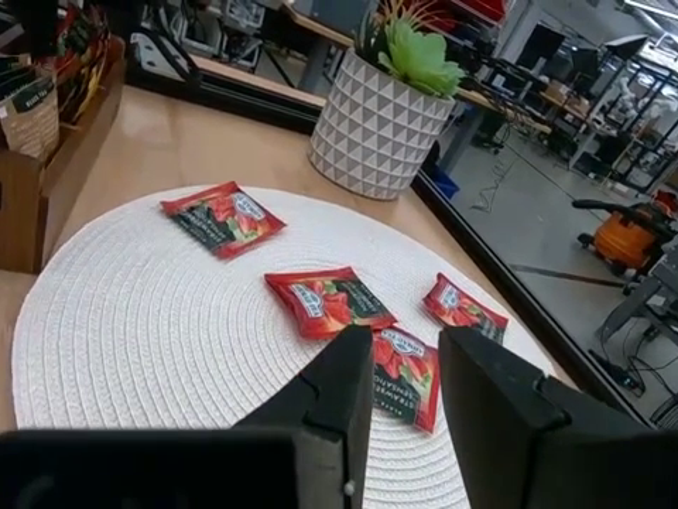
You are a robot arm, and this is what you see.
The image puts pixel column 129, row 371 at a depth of 22 cm.
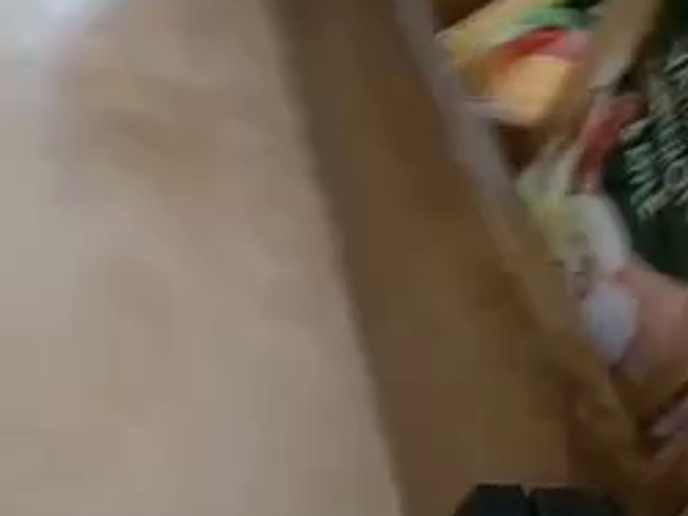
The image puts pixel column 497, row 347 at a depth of 13 cm.
